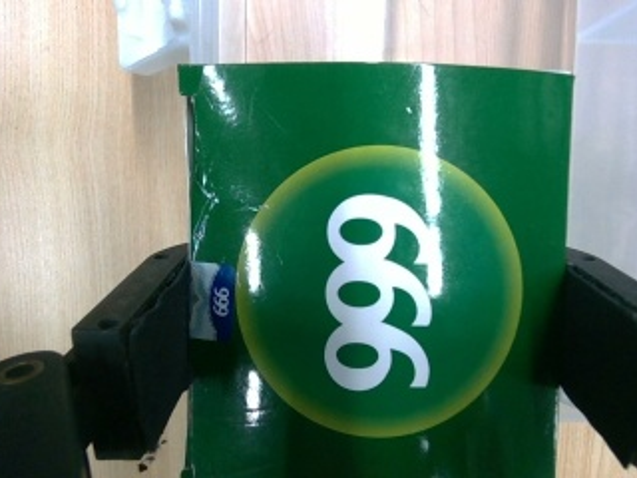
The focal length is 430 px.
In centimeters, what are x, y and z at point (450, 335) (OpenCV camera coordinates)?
(2.5, 1.8, 8.0)

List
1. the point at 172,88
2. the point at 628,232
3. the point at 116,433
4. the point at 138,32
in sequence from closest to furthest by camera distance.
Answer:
1. the point at 116,433
2. the point at 138,32
3. the point at 172,88
4. the point at 628,232

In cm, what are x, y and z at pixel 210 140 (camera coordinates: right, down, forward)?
(-2.0, -1.8, 7.9)

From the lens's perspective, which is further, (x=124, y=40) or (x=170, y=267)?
(x=124, y=40)

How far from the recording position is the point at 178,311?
81mm

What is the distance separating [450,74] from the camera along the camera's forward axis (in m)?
0.074

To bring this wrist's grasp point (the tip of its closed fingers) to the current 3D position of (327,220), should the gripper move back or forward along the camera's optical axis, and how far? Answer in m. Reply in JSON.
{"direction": "back", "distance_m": 0.035}

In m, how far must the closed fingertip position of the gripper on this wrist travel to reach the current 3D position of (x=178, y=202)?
0.148

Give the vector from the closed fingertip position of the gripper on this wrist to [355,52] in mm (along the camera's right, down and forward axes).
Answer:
(9, -106, 118)

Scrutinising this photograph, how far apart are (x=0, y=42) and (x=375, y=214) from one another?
23.9 centimetres

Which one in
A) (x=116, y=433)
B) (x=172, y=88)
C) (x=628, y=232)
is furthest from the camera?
(x=628, y=232)

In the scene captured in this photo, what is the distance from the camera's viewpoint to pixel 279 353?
81 mm

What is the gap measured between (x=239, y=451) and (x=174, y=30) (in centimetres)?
12.7

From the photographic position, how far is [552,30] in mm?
238

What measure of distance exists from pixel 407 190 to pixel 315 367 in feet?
0.120

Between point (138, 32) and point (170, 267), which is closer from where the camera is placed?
point (170, 267)

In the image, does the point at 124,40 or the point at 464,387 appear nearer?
the point at 464,387

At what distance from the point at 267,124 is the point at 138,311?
0.038m

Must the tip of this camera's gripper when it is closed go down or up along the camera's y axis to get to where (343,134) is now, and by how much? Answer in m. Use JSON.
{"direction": "up", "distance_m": 0.025}

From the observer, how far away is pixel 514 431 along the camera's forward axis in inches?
3.30

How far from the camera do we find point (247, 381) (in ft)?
0.273

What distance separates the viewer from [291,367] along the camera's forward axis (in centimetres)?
8.1

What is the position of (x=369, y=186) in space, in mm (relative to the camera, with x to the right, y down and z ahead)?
(9, -9, 76)

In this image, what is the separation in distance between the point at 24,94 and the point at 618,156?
326 mm

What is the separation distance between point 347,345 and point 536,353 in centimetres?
3.7

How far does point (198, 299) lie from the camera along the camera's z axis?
0.277ft

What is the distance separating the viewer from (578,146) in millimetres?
245
